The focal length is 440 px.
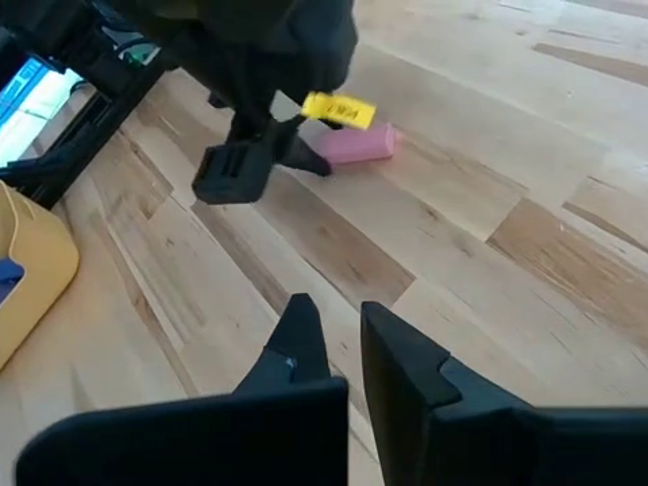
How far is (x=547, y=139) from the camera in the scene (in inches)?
11.06

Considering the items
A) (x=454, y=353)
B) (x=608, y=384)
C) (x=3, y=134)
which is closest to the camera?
(x=608, y=384)

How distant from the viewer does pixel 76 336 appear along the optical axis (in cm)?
44.2

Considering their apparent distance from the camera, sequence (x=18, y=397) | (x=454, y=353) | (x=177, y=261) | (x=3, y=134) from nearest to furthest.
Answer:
(x=454, y=353) → (x=177, y=261) → (x=18, y=397) → (x=3, y=134)

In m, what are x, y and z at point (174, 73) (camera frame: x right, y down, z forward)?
(-0.187, -0.213, 0.550)

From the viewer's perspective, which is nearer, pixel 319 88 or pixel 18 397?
pixel 319 88

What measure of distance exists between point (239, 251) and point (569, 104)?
26.8 centimetres

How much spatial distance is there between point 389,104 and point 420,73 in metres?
0.04

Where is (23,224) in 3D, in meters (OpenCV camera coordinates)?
(-0.298, -0.018, 0.433)

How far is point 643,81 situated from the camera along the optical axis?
265mm

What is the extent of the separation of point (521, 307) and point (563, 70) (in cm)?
16.6

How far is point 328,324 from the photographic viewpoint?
30.7 centimetres

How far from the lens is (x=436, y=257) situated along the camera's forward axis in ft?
0.94

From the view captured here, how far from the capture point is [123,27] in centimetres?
55.4

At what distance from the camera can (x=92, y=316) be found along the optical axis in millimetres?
441

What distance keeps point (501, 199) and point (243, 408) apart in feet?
0.89

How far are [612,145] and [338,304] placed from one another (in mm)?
198

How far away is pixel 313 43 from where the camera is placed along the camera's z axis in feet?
0.84

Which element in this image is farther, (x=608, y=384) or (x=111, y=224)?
(x=111, y=224)

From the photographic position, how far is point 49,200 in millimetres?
564

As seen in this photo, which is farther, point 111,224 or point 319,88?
point 111,224

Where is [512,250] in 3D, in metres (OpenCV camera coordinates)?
(0.114, 0.005, 0.265)

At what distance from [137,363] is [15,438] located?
6.62 inches
